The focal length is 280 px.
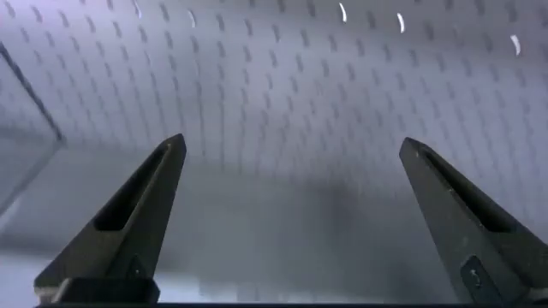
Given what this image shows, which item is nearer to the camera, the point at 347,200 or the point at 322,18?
the point at 322,18

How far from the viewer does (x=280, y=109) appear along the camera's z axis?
345 millimetres

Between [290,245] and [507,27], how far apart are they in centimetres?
30.7

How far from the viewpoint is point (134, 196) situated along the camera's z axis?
0.090 m

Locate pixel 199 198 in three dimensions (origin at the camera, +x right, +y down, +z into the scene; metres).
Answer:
(-0.099, 0.053, 0.373)

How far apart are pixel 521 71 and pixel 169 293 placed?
1.382 ft

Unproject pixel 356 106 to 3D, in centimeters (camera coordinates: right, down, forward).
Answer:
(9.6, -6.0, 32.8)

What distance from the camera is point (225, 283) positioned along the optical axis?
31.0 cm

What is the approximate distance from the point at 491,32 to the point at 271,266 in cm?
32.2

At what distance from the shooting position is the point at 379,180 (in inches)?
15.73

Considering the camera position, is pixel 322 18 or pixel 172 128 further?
pixel 172 128

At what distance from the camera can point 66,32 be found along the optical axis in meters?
0.307

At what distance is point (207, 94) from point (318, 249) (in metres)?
0.234

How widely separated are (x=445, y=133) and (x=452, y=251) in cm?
29.8

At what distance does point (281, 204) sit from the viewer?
0.380 metres

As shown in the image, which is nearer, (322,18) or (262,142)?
(322,18)

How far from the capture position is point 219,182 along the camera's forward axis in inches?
15.46

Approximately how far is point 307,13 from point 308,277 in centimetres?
28.1

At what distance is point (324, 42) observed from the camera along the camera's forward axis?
0.278m

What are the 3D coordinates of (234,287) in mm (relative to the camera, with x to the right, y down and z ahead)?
(-44, 142, 308)

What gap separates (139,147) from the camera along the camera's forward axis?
0.417 metres
